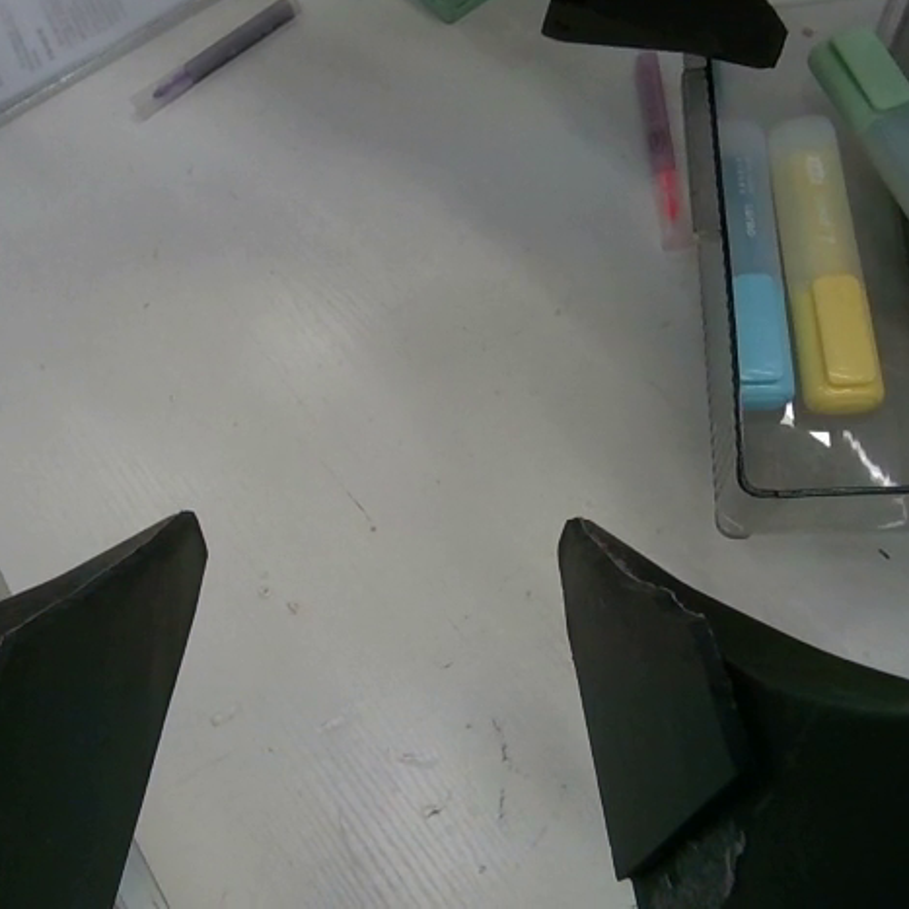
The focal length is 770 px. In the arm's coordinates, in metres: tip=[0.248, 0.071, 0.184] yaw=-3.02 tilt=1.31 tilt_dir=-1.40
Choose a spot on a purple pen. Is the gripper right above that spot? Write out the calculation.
Purple pen: pixel (217, 53)
Spot straight below the gripper: (475, 666)
Offset right in the picture ~ -0.149 m
Offset up in the picture ~ 0.365 m
Picture right, in the arm's axes = (cos(yaw), sin(yaw)) = (cos(-3.02), sin(-3.02)) = (-0.993, -0.121)
Picture up, in the arm's axes = (-sin(yaw), cos(yaw)) = (0.121, -0.993)
Move = offset right * picture right + offset up * picture up = -0.149 * (-0.993, -0.121) + 0.365 * (0.121, -0.993) = (0.192, -0.344) m
Target = tip + move = (0.248, 0.071) + (0.192, -0.344) = (0.440, -0.273) m
Length of the move = sqrt(0.192**2 + (-0.344)**2) = 0.394 m
Lined up (within 0.02 m)? 0.394 >= 0.02, so no
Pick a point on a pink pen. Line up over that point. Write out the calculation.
Pink pen: pixel (654, 141)
Spot straight below the gripper: (475, 666)
Offset right in the picture ~ 0.097 m
Offset up in the picture ~ 0.250 m
Picture right, in the arm's axes = (cos(yaw), sin(yaw)) = (cos(-3.02), sin(-3.02)) = (-0.993, -0.121)
Picture up, in the arm's axes = (-sin(yaw), cos(yaw)) = (0.121, -0.993)
Move = offset right * picture right + offset up * picture up = 0.097 * (-0.993, -0.121) + 0.250 * (0.121, -0.993) = (-0.066, -0.260) m
Target = tip + move = (0.248, 0.071) + (-0.066, -0.260) = (0.182, -0.189) m
Length of the move = sqrt((-0.066)**2 + (-0.260)**2) = 0.268 m
Lined up already (within 0.02 m)? 0.268 >= 0.02, so no
